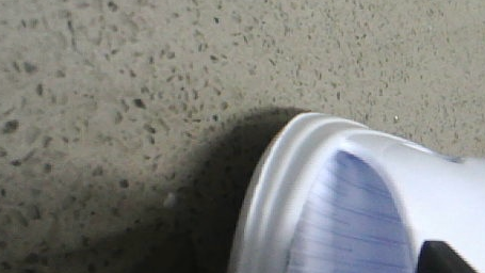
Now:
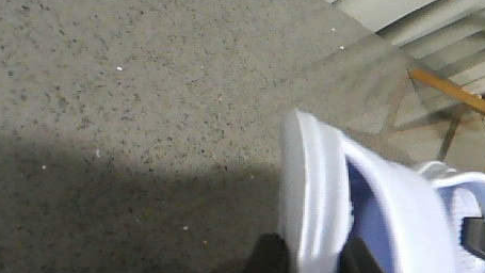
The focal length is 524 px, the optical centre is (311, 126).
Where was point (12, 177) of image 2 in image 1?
hidden
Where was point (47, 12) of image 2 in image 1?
[441, 17]
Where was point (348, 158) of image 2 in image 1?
moved
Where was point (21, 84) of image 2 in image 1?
[425, 89]
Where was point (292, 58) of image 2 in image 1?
out of view
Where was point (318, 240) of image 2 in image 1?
moved
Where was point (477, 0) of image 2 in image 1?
out of view
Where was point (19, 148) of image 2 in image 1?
hidden
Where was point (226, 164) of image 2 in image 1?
out of view
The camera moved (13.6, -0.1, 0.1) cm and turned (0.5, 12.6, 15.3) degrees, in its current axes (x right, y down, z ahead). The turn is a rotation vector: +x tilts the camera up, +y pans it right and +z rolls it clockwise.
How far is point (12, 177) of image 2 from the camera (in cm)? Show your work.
In image 1: hidden, so can't triangulate
Estimated depth ≈ 24.0 cm
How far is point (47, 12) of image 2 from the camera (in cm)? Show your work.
In image 1: (441, 17)
Lens distortion: small
Corrected for the turn = (441, 17) rotated by (-0.5, -12.6, -15.3) degrees = (293, 10)
Disparity in x = 293 - 47 = 246 px
Pixels from centre = 293 - 311 = -18 px
Depth = (focal length · move right - pixels from centre · move ahead) / disparity = (524 · 13.6 - (-18) · 0.1) / 246 = (7126.4 - (-1.8)) / 246 = 7128.2 / 246 = 29.0 cm
